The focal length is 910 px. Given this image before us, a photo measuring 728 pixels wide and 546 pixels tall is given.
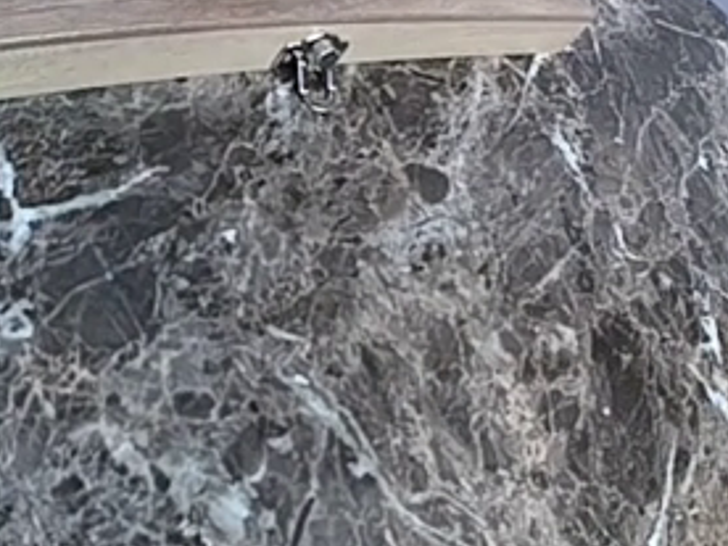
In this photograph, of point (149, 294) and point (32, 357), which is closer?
point (32, 357)

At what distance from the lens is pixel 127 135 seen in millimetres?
246

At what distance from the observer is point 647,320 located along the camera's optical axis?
0.324 meters

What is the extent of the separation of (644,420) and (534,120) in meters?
0.121

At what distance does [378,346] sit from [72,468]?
0.095 metres

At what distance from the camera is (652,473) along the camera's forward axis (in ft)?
0.951

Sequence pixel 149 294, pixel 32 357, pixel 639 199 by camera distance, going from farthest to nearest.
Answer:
pixel 639 199, pixel 149 294, pixel 32 357

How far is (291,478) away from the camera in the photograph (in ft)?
0.730

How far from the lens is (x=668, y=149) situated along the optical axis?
0.388 metres

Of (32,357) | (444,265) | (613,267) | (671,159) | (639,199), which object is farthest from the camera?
(671,159)

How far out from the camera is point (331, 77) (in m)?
0.297

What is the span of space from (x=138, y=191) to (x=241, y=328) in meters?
0.047

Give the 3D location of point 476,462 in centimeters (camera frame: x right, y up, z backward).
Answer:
(3.3, -5.3, -25.4)

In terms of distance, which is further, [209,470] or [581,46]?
[581,46]

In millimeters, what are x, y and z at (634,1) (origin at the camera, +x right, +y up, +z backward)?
(143, 138, -442)

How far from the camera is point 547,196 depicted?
326 millimetres

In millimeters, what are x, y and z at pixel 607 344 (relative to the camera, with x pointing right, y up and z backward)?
(85, -24, -306)

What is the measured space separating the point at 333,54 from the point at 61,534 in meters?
0.176

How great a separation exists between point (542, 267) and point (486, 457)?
77mm

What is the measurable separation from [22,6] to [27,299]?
0.078m

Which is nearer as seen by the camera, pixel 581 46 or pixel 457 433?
pixel 457 433

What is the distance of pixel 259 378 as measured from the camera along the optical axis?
23.2 cm

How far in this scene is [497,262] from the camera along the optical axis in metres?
0.296
